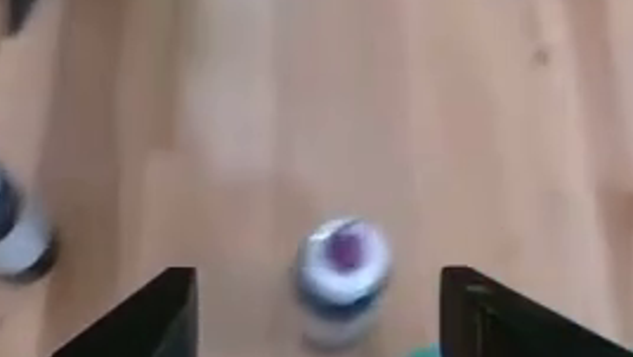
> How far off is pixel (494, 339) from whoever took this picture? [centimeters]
8.7 centimeters
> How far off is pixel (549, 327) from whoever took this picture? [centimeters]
8.5 centimeters
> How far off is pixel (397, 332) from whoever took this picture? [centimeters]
35.4 centimeters
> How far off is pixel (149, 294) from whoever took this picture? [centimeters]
9.3 centimeters
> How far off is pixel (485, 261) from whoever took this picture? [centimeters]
37.0 centimeters
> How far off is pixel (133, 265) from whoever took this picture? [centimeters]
36.1 centimeters
